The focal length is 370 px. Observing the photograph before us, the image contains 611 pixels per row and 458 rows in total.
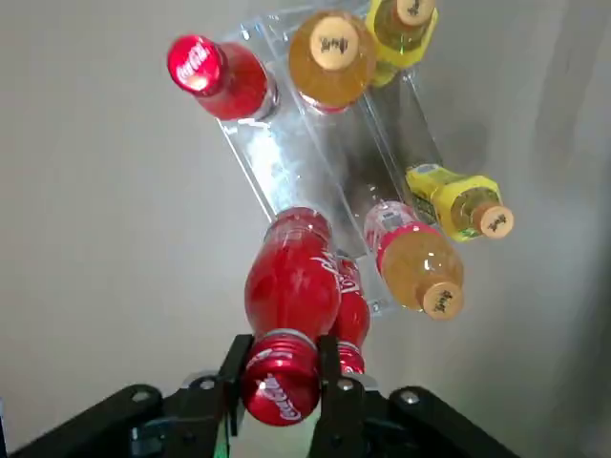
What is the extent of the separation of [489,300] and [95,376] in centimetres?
66.0

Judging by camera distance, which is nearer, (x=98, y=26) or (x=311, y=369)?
(x=311, y=369)

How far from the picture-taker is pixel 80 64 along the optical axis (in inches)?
19.57

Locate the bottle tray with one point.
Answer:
[286,172]

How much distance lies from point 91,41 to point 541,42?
0.59 m

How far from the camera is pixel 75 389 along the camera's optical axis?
63.5cm

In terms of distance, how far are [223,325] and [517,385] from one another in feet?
1.62

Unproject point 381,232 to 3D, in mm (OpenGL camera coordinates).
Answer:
(76, 2, -379)

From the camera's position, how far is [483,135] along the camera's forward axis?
508 millimetres

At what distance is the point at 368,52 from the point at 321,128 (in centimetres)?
24.3

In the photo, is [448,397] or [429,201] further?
[448,397]

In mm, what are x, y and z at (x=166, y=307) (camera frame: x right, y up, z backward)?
(-224, -117, -588)

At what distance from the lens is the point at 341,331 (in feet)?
0.88

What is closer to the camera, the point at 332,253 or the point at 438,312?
the point at 332,253

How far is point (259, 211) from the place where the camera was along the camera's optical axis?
21.43 inches

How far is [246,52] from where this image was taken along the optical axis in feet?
0.79

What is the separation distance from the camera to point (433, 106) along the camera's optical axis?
500 mm

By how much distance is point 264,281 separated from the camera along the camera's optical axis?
0.18 meters
